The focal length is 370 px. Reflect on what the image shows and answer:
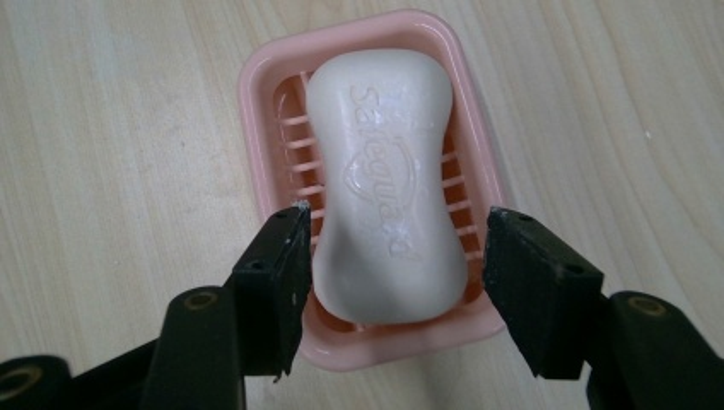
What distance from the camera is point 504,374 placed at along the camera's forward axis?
0.153m

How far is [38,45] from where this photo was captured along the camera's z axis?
0.581ft

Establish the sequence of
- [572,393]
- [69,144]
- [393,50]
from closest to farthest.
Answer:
[393,50]
[572,393]
[69,144]

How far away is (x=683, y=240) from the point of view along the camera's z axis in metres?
0.156

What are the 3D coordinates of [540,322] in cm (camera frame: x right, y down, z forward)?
(3.6, 2.3, 7.4)

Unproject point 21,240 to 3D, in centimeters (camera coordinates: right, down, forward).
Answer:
(-15.4, 1.6, 16.7)

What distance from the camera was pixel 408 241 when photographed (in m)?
0.112

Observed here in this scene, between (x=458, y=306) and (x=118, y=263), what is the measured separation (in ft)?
0.480

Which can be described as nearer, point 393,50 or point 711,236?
point 393,50

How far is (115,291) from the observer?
16.3 centimetres

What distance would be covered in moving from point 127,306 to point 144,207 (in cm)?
4.4

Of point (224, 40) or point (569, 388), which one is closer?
point (569, 388)

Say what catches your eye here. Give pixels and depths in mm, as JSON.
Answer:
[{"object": "wooden table", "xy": [103, 171], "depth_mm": 169}, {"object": "white Safeguard soap bar", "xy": [385, 183], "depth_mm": 114}, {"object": "pink slatted soap dish", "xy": [256, 103], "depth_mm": 135}]

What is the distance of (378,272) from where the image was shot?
0.368 ft

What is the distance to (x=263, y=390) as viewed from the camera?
0.510ft

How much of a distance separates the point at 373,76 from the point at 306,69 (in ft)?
0.114

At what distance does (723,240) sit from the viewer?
156mm

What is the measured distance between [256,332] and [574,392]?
143 millimetres
